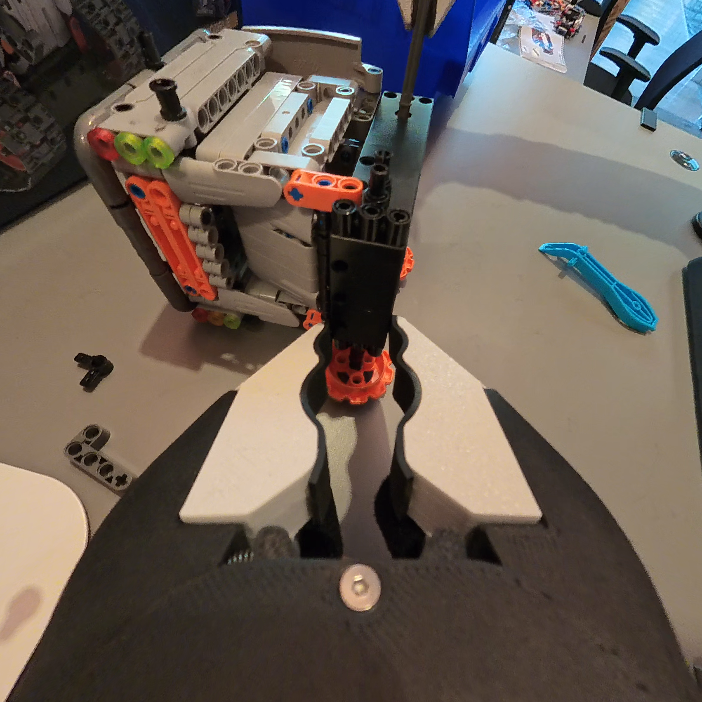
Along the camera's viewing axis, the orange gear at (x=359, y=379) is 16.3 centimetres out.
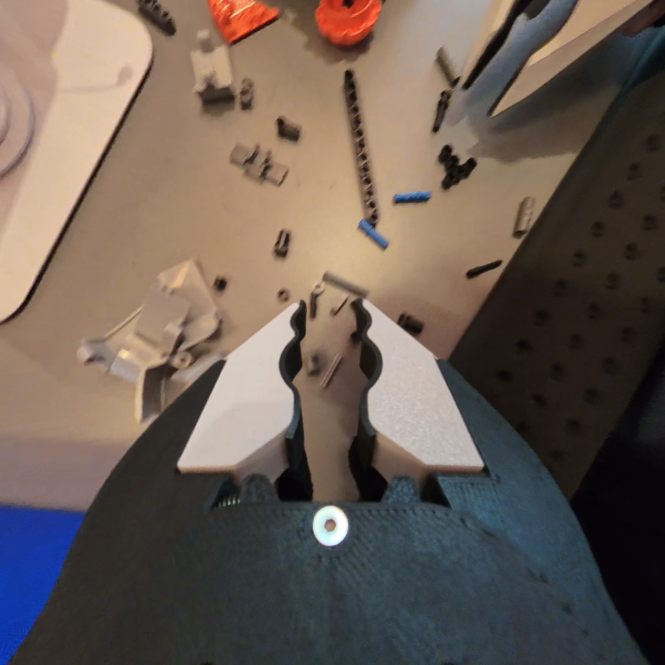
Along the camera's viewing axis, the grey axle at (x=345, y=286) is 18.2 centimetres out.
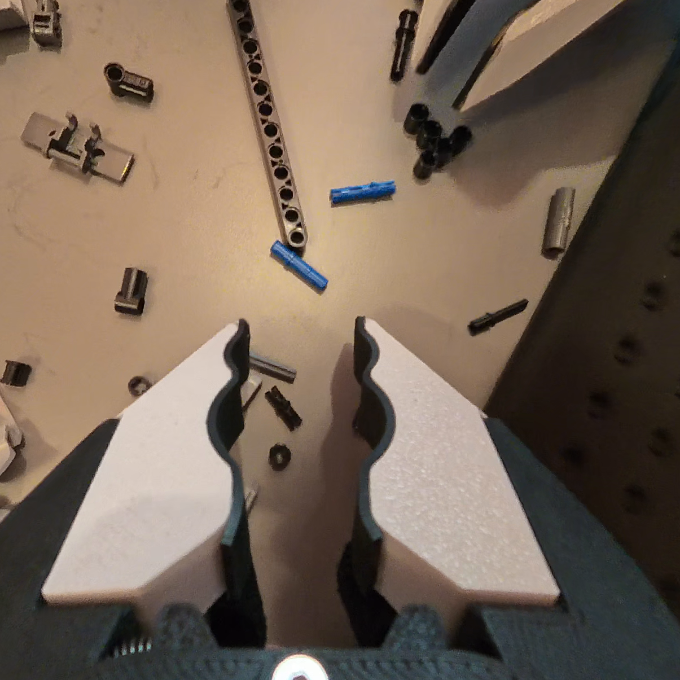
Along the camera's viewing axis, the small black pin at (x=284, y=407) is 15.8 centimetres out.
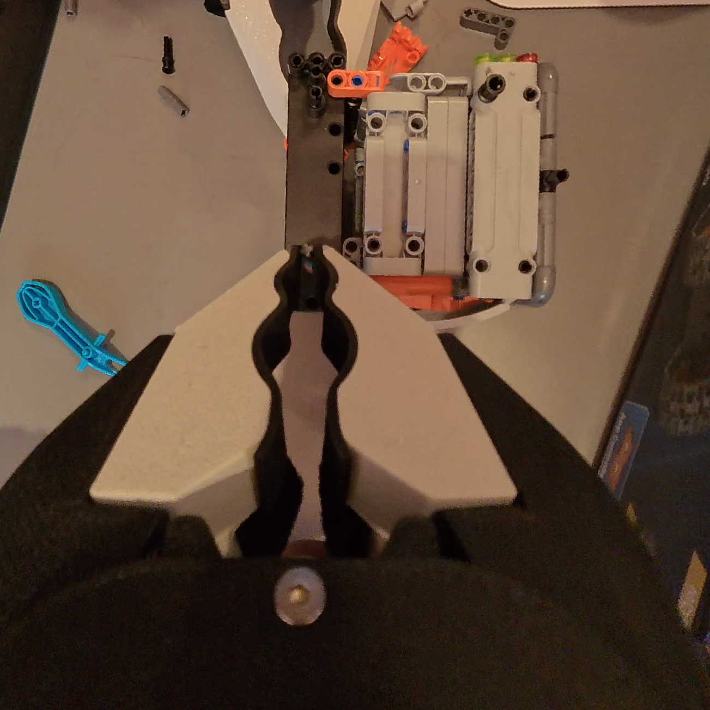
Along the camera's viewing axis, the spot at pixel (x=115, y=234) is 27.5 centimetres out.
